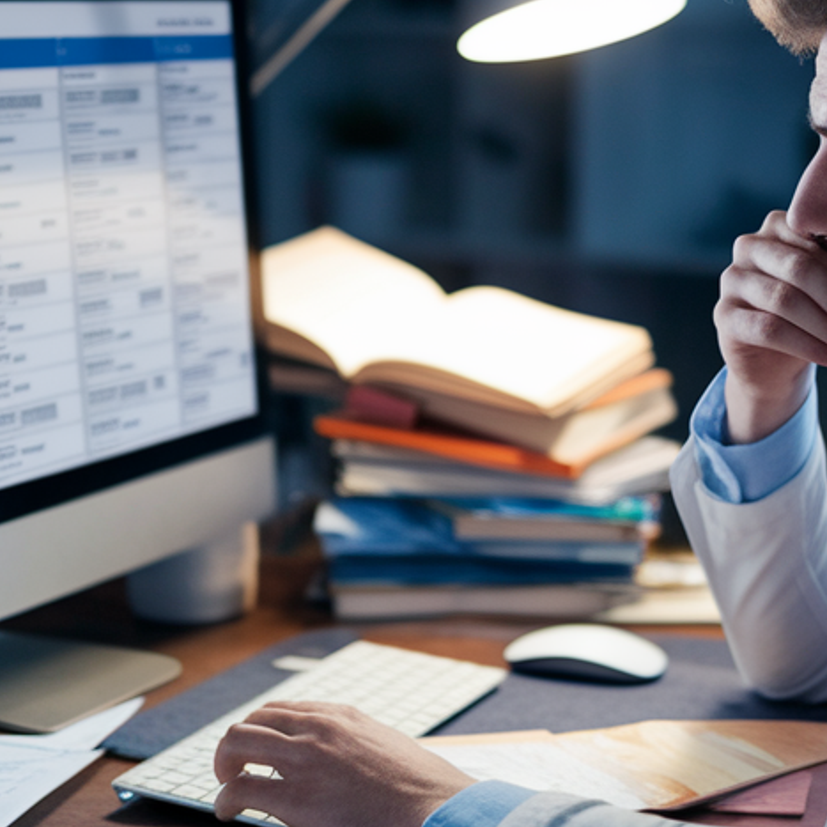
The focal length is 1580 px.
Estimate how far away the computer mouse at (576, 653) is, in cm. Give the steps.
Edge pixels: (506, 646), (667, 665)
True span ≈ 13.3 cm
Apparent span = sqrt((667 - 506)^2 + (665 - 646)^2) = 162 px
Depth = focal length * true span / apparent span = 1580 * 13.3 / 162 = 129.7 cm
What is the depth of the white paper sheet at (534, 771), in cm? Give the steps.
Edge pixels: (425, 746), (630, 787)
True span ≈ 14.1 cm
Apparent span = sqrt((630 - 425)^2 + (787 - 746)^2) = 209 px
Depth = focal length * true span / apparent span = 1580 * 14.1 / 209 = 106.6 cm
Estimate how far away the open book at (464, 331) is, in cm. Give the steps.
Edge pixels: (264, 250), (638, 370)
True span ≈ 40.1 cm
Apparent span = sqrt((638 - 264)^2 + (370 - 250)^2) = 393 px
Depth = focal length * true span / apparent span = 1580 * 40.1 / 393 = 161.2 cm
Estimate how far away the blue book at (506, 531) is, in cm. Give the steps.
Edge pixels: (315, 527), (656, 531)
True span ≈ 32.4 cm
Apparent span = sqrt((656 - 315)^2 + (531 - 527)^2) = 341 px
Depth = focal length * true span / apparent span = 1580 * 32.4 / 341 = 150.1 cm
